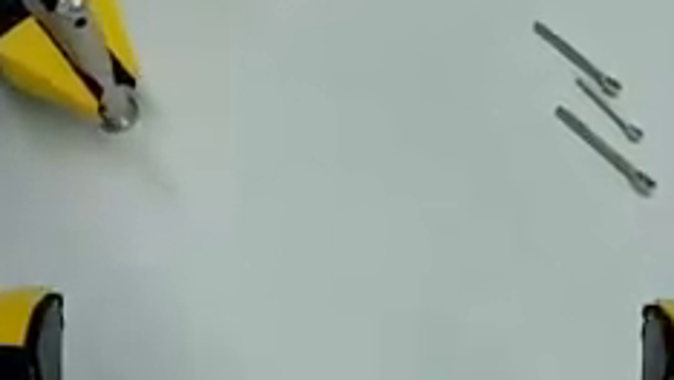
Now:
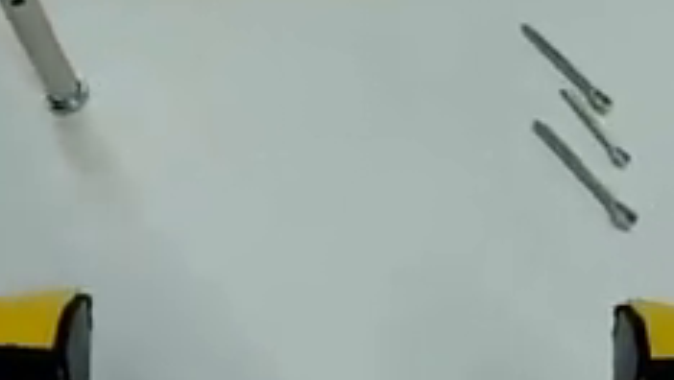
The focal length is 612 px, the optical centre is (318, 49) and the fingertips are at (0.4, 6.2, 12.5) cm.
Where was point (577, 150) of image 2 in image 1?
[597, 130]
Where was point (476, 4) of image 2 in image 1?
[483, 10]
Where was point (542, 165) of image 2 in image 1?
[565, 146]
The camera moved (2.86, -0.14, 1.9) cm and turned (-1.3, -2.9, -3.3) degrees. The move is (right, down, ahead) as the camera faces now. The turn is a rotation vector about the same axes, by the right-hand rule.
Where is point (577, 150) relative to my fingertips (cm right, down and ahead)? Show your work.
In image 1: (597, 130)
Lens distortion: too large to triangulate
Estimated depth: about 20.6 cm
Right of the camera: about 9.4 cm
Down from the camera: about 3.7 cm
Offset = (right, down, depth) - fingertips = (9.4, 3.7, 20.6) - (0.4, 6.2, 12.5) = (9.0, -2.5, 8.1) cm
Between the fingers? no
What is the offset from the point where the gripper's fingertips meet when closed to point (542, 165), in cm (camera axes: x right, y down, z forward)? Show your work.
In image 1: (565, 146)
Lens distortion: too large to triangulate
Estimated depth: about 20.4 cm
Right of the camera: about 7.9 cm
Down from the camera: about 4.1 cm
Offset = (right, down, depth) - fingertips = (7.9, 4.1, 20.4) - (0.4, 6.2, 12.5) = (7.5, -2.1, 7.9) cm
Between the fingers? no
